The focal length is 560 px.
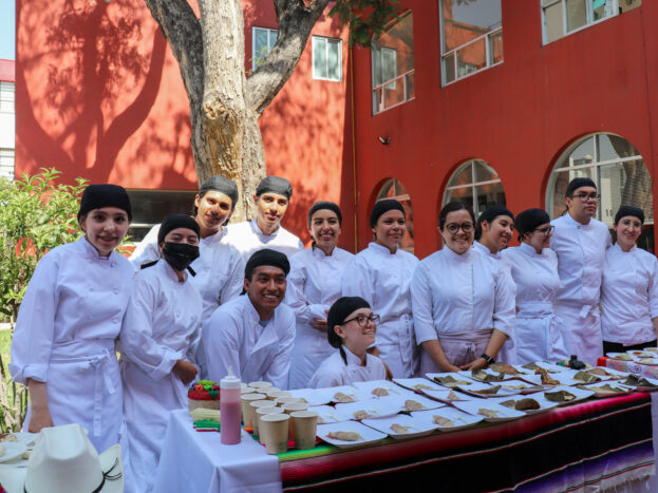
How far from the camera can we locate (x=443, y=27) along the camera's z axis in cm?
1070

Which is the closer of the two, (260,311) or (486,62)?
(260,311)

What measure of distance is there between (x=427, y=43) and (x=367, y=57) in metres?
2.01

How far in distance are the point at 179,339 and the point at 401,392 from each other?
1.21m

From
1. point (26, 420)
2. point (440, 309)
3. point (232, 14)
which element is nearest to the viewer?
point (26, 420)

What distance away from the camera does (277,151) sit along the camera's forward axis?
1212 cm

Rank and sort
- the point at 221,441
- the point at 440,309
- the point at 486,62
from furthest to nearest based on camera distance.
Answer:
the point at 486,62
the point at 440,309
the point at 221,441

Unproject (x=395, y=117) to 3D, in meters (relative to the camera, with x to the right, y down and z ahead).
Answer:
(1.42, -2.75, 11.86)

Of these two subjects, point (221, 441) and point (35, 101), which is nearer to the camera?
point (221, 441)

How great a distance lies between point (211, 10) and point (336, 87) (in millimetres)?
6806

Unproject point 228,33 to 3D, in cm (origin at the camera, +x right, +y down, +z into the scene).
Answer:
(-112, -239, 626)

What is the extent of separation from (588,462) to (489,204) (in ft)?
25.8

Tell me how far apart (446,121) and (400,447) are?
931 centimetres

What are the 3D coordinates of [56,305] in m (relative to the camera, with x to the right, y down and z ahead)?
(-1.25, 0.27, 2.60)

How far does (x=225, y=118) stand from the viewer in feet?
19.9

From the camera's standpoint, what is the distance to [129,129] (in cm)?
1096

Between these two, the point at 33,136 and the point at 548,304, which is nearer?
the point at 548,304

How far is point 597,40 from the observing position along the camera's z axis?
25.5 ft

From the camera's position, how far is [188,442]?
206cm

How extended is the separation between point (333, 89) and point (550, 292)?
975 cm

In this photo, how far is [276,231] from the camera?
161 inches

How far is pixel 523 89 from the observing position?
8939mm

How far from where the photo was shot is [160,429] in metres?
2.87
